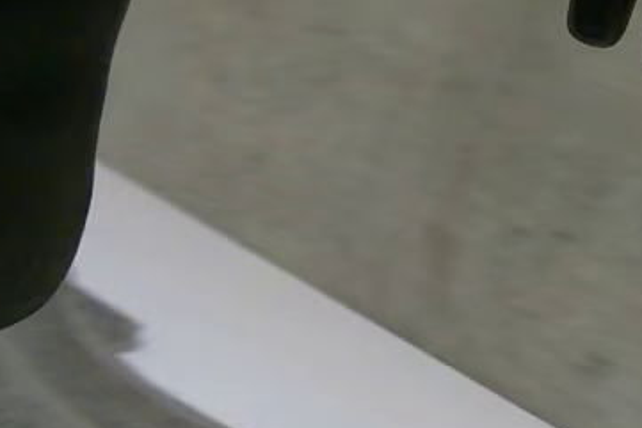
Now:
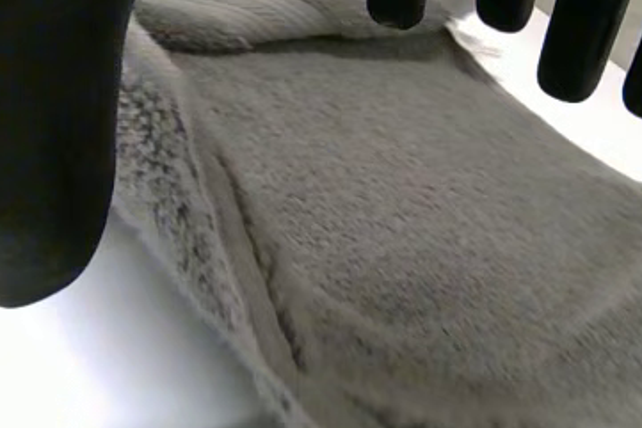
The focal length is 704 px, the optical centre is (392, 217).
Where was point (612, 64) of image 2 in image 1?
[268, 265]
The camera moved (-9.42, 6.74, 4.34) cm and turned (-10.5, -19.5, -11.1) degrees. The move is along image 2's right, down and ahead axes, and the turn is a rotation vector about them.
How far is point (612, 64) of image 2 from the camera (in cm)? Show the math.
In image 1: (268, 265)
Lens distortion: small
Without the rotation = (268, 265) rotated by (10.5, 19.5, 11.1) degrees = (515, 134)
Shift in x = 515 - 612 = -97 px
Pixels from centre = 515 - 392 = 123 px
Depth = (focal length × move right - pixels from centre × move ahead) / shift = (704 × (-9.42) - 123 × 4.34) / (-97) = (-6631.68 - 533.82) / (-97) = -7165.5 / (-97) = 73.9 cm
